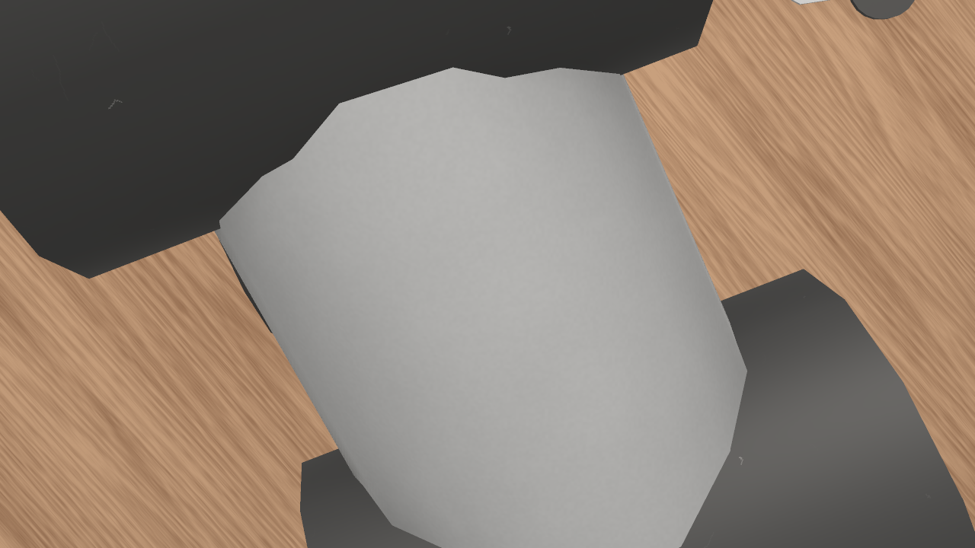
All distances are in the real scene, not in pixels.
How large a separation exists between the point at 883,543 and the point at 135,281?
0.382 m

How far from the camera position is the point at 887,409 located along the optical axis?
21.3cm

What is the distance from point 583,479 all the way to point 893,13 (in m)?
0.385

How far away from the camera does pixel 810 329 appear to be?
0.227 meters

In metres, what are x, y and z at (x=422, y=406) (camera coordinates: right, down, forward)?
(-0.010, 0.020, 0.200)

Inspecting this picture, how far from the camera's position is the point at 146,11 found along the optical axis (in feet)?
0.535

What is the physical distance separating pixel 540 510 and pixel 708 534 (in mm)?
28

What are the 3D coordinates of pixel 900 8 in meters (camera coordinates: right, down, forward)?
(0.163, -0.105, 0.533)

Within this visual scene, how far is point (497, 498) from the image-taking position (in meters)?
0.204

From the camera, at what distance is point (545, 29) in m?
0.181

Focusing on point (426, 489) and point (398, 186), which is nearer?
point (398, 186)

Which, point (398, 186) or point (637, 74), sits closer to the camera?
point (398, 186)

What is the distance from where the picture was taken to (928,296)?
544 mm

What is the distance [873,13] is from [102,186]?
0.419 m

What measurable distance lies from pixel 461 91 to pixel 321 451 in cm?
37.3

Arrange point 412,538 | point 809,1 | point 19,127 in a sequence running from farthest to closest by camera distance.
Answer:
1. point 809,1
2. point 412,538
3. point 19,127

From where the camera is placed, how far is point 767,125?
53.7 cm

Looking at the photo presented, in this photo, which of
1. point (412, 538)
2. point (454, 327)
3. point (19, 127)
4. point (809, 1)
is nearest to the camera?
point (19, 127)

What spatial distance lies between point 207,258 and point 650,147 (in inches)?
13.74

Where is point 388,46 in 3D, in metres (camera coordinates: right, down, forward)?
(-0.013, -0.029, 0.174)

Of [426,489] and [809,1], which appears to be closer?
[426,489]

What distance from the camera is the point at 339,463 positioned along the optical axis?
241 mm

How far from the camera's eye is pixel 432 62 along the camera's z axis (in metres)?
0.179
